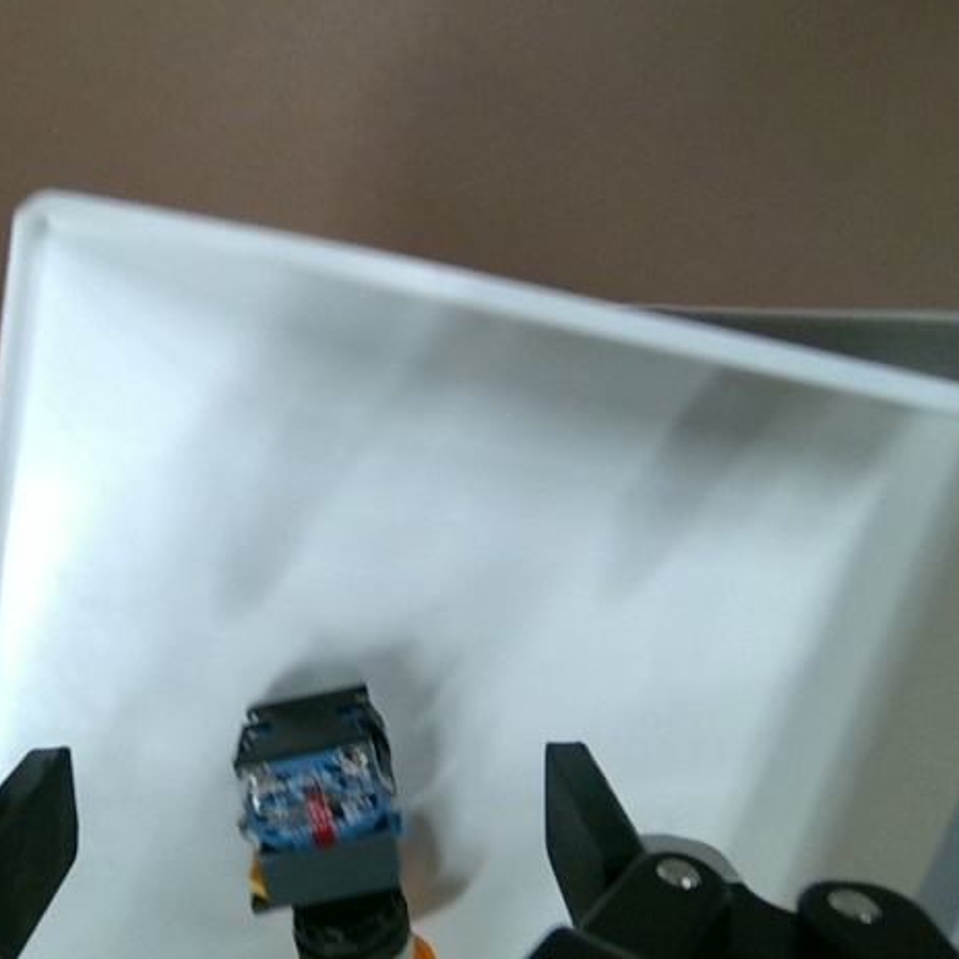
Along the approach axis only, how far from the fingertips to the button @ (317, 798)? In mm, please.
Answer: 37 mm
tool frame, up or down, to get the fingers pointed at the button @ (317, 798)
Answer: down
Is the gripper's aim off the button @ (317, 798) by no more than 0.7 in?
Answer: no
